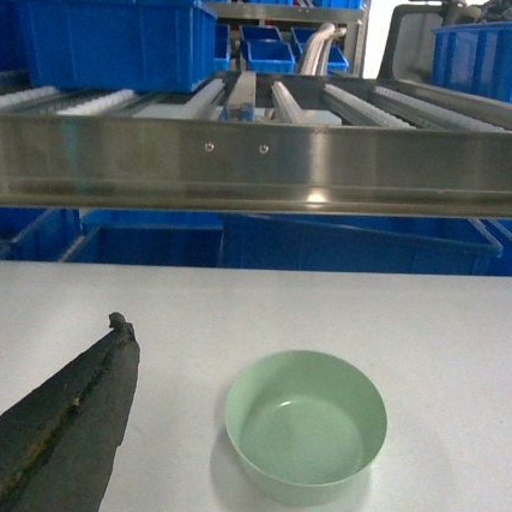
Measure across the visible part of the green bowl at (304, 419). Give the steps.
Real size ≈ 11.1 cm
Opposite edges: (260, 359), (349, 479)
Size in pixels = √((349 - 260)² + (479 - 359)²) = 149 px
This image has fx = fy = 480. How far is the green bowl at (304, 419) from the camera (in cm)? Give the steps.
Distance = focal length × real size / size in pixels = 480 × 11.1 / 149 = 35.8 cm
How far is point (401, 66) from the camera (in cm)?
202.4
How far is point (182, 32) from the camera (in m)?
0.91
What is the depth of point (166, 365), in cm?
44.3
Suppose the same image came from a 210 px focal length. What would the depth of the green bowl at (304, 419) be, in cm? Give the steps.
Distance = focal length × real size / size in pixels = 210 × 11.1 / 149 = 15.6 cm
